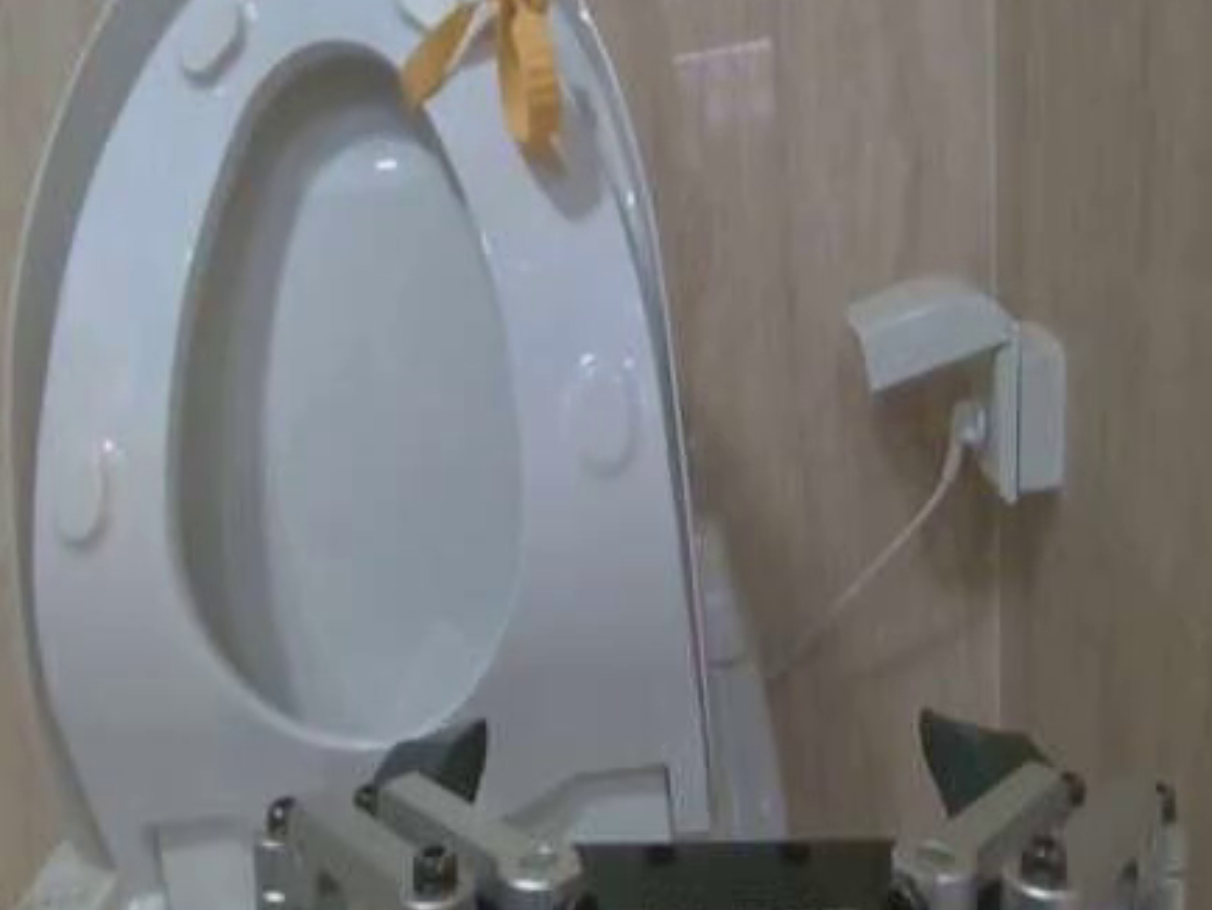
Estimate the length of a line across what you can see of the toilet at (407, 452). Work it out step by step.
Actual span ≈ 37.1 cm
Edges: (16, 524), (676, 404)
Apparent span = √((676 - 16)² + (524 - 404)²) = 671 px
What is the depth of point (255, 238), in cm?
53.6
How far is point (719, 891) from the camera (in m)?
0.15
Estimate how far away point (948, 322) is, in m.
0.70
